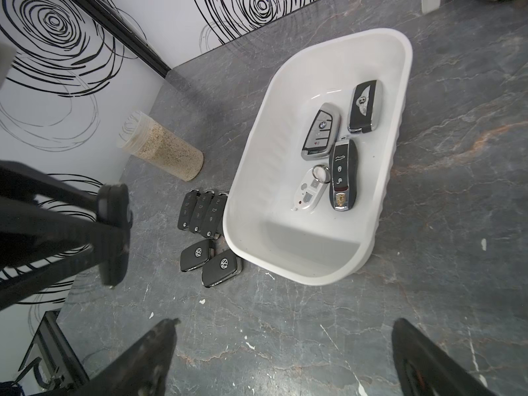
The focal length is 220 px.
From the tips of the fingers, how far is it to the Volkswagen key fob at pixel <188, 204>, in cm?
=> The Volkswagen key fob at pixel <188, 204> is 32.9 centimeters away.
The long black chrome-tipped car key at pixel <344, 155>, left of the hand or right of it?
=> Easy: right.
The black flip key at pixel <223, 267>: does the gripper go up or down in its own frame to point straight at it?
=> To aim directly at the black flip key at pixel <223, 267>, the end effector must shift, in its own frame, down.
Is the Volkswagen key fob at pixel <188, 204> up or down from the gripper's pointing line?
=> For pointing at the Volkswagen key fob at pixel <188, 204>, the required vertical shift in the gripper's frame is down.
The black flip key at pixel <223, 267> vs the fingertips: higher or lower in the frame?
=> The black flip key at pixel <223, 267> is higher in the frame.
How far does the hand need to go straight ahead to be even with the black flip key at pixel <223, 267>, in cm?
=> It's 15.8 centimeters.
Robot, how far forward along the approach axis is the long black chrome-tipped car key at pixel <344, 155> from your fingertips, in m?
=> 0.176 meters forward.
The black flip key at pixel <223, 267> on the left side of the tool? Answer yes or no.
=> Yes
